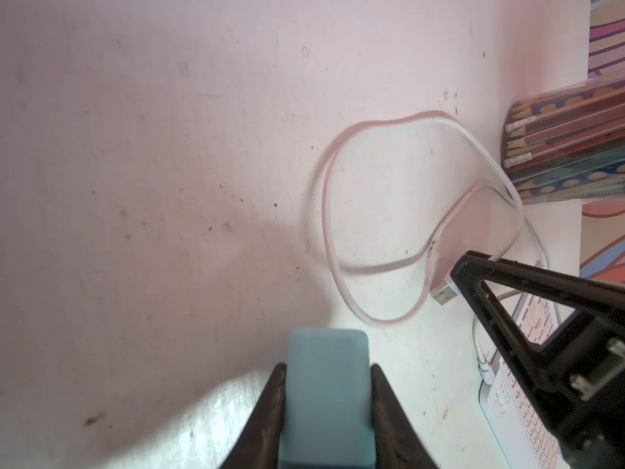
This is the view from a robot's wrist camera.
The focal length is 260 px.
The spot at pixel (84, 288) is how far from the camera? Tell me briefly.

3.1 inches from the camera.

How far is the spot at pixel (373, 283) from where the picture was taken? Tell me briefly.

Somewhere near 5.4 inches.

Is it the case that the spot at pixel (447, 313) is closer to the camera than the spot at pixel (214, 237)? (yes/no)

No

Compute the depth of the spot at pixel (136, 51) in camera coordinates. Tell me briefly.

Roughly 3.1 inches.

